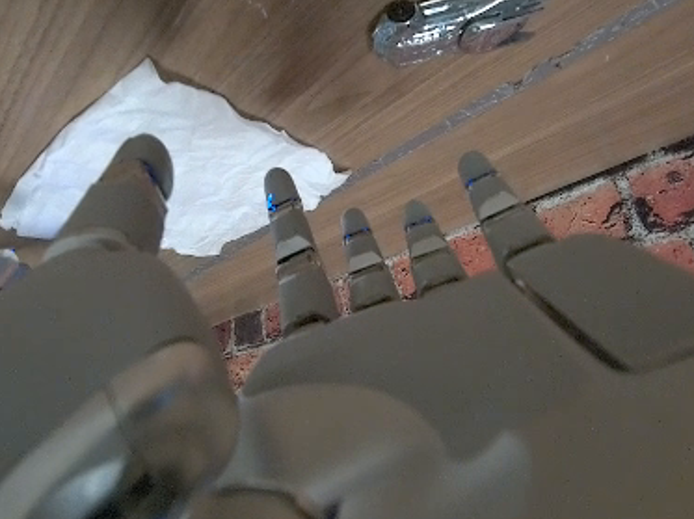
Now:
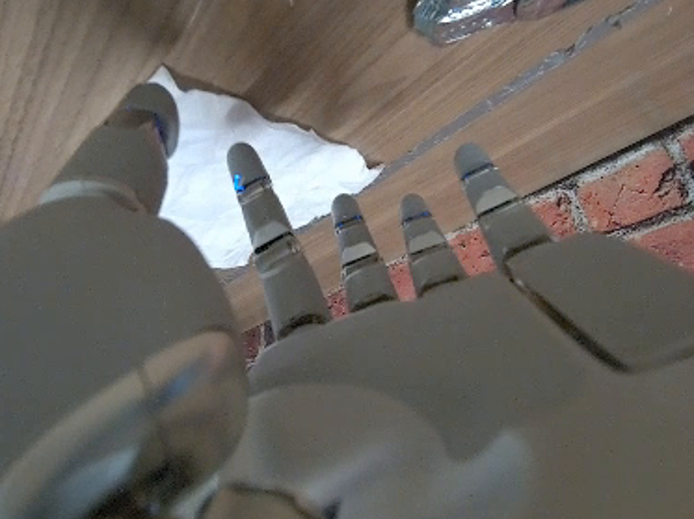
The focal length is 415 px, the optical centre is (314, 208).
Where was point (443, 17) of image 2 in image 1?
[398, 43]
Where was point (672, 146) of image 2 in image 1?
[621, 182]
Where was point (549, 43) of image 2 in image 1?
[500, 76]
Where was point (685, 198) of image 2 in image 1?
[629, 231]
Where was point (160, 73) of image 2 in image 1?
[146, 64]
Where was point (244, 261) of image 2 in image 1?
[217, 250]
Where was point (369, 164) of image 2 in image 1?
[337, 169]
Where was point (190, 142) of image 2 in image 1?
[168, 128]
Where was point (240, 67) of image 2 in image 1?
[219, 67]
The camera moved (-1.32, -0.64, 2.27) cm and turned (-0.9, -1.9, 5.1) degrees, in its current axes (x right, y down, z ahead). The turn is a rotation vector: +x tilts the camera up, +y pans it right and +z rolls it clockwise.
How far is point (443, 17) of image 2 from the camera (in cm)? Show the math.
Same point in image 1: (398, 43)
Lens distortion: small, but non-square pixels can throw off triangulation
Estimated depth: about 16.4 cm
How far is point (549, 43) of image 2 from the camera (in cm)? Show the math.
Same point in image 1: (500, 76)
Lens distortion: small, but non-square pixels can throw off triangulation
Estimated depth: about 22.5 cm
